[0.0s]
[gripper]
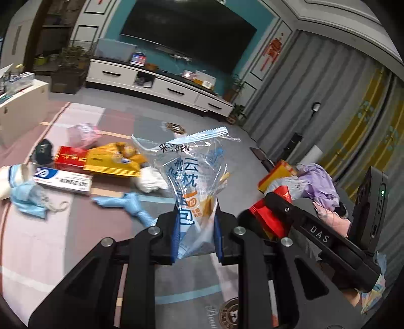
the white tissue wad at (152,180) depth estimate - 316 mm
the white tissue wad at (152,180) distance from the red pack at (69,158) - 195 mm
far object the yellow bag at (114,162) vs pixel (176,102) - pixel (176,102)
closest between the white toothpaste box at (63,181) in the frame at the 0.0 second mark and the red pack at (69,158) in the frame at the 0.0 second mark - the white toothpaste box
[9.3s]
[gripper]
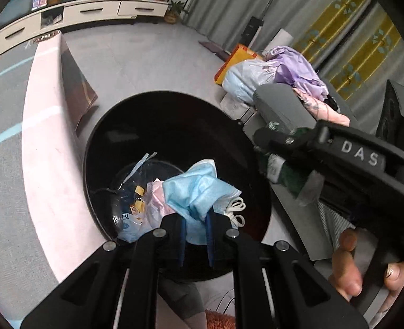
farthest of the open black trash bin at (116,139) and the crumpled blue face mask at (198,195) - the open black trash bin
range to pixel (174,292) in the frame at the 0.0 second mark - 194 mm
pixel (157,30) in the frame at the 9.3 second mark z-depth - 1329 mm
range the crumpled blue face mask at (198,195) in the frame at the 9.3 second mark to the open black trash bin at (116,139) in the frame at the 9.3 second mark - 129 mm
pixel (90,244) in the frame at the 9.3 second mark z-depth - 97 mm
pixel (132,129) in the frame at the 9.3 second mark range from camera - 194 mm
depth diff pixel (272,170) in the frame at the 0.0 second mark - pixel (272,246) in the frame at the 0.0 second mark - 1280 mm
